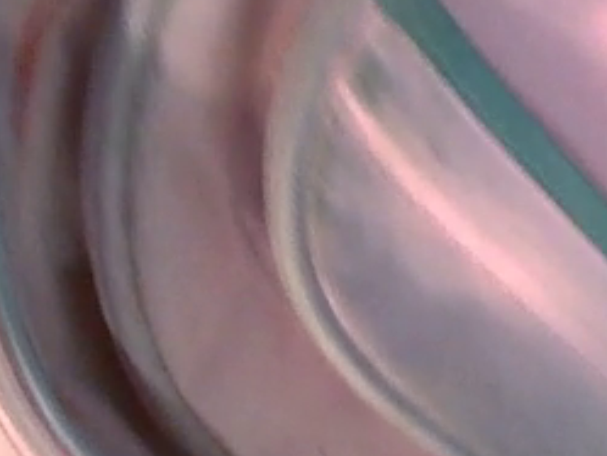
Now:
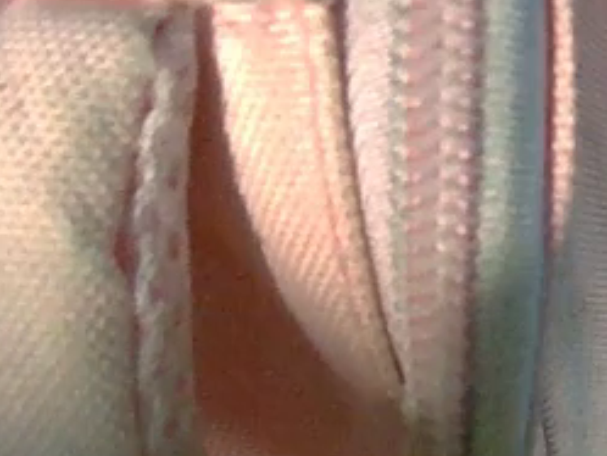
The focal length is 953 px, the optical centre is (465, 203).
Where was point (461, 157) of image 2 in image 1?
out of view
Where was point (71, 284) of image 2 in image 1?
out of view
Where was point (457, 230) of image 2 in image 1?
out of view
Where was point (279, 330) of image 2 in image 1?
out of view
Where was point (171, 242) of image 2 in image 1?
out of view
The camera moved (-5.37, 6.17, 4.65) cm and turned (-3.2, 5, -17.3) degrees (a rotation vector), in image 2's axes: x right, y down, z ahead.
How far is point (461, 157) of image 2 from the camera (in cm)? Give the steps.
Same point in image 1: out of view, so can't triangulate
Depth ≈ 6.9 cm
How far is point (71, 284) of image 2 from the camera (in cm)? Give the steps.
Same point in image 1: out of view, so can't triangulate
Depth ≈ 6.9 cm
